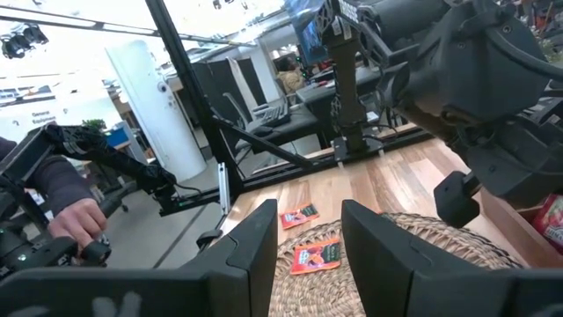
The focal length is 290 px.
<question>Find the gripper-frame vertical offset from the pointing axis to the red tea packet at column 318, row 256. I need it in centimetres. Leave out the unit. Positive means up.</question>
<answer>-23.3</answer>
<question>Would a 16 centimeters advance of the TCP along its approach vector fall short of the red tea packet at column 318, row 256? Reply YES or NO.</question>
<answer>YES.</answer>
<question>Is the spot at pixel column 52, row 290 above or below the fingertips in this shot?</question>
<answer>Below.</answer>
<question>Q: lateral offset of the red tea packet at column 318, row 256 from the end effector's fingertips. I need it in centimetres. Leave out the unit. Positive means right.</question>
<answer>4.2</answer>
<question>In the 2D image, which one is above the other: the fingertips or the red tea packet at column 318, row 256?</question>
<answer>The fingertips.</answer>
